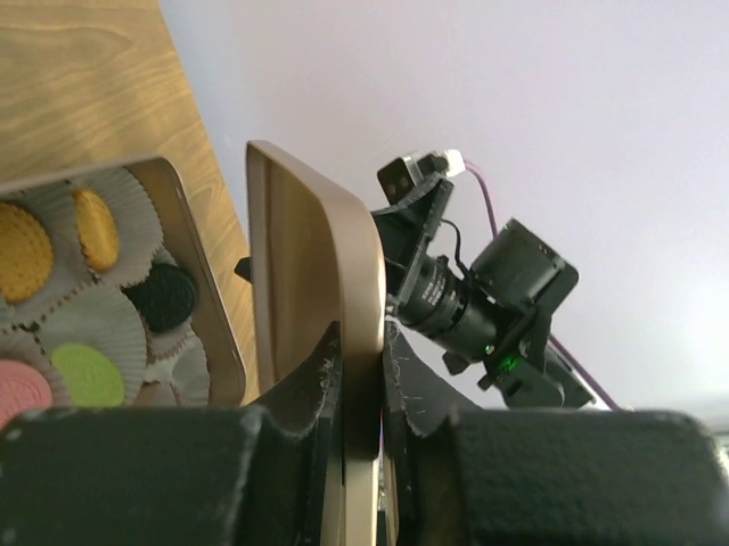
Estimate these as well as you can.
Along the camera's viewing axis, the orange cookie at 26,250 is 8 inches out.
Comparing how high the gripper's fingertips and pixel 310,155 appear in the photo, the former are lower.
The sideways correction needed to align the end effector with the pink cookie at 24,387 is 6 inches to the left.
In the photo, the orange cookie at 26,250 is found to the left of the gripper.
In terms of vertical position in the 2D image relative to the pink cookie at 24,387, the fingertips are further up.
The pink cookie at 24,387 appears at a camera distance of 8 inches.
